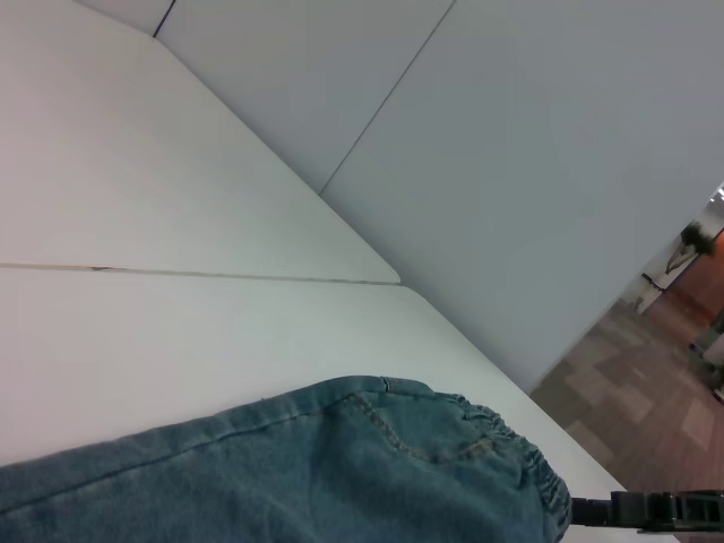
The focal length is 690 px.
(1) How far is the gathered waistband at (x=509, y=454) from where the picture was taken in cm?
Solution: The camera is 44.7 centimeters from the gathered waistband at (x=509, y=454).
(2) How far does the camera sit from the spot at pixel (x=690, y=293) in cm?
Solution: Close to 692.5 centimeters.
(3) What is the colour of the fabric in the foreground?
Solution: Blue
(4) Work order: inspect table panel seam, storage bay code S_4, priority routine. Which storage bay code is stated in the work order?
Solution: The work order states storage bay code S_4.
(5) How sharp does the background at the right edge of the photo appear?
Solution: The background at the right edge appears somewhat blurred and lacking in fine detail.
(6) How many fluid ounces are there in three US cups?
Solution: 24 US fluid ounces
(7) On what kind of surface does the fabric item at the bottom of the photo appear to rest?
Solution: The fabric item appears to rest on a white tabletop.
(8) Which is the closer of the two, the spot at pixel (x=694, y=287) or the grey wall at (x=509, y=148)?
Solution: The grey wall at (x=509, y=148) is closer to the camera.
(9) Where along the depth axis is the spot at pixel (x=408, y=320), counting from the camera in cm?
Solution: It's about 75.9 centimeters away.
